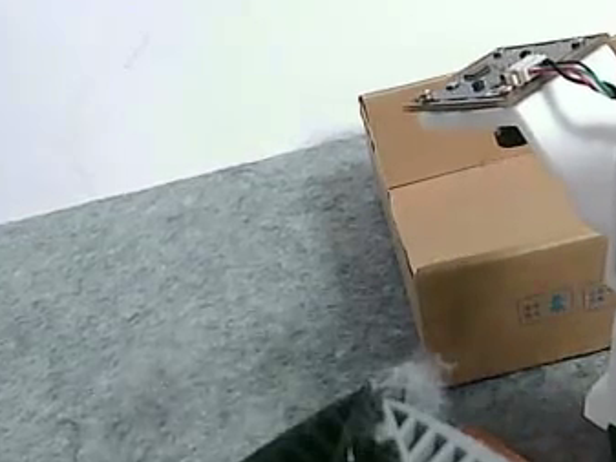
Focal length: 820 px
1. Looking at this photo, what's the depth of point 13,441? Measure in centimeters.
around 32.6 cm
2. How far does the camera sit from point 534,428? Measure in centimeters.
around 26.1 cm
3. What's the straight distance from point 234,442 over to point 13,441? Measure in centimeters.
around 9.1 cm
